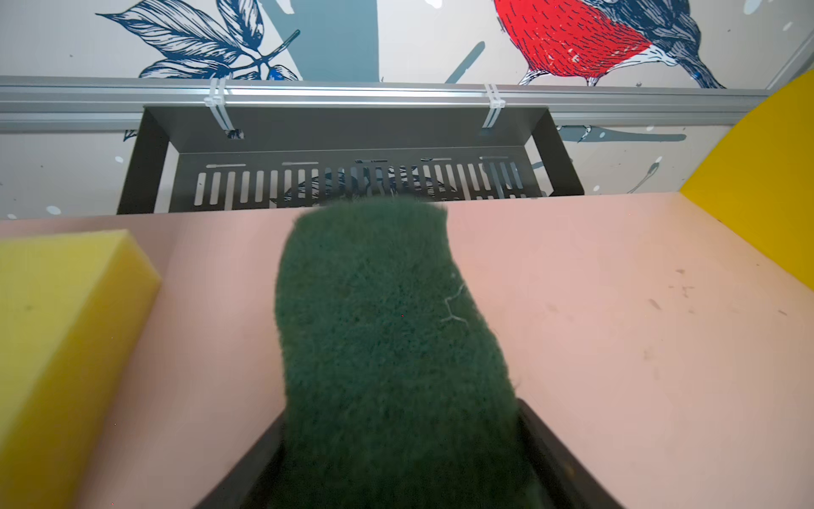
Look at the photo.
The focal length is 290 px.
Prompt: Gripper-to-yellow sponge at (80, 283) alignment offset, please.
(1) right: 0.111 m, down: 0.034 m
(2) left: 0.111 m, up: 0.034 m
(3) left: 0.111 m, down: 0.034 m
(4) right: 0.111 m, up: 0.034 m
Response: (2)

Prompt: What's the approach-axis offset to the yellow sponge at (80, 283) from the fingertips?
(1) 0.041 m
(2) 0.009 m
(3) 0.020 m
Response: (3)

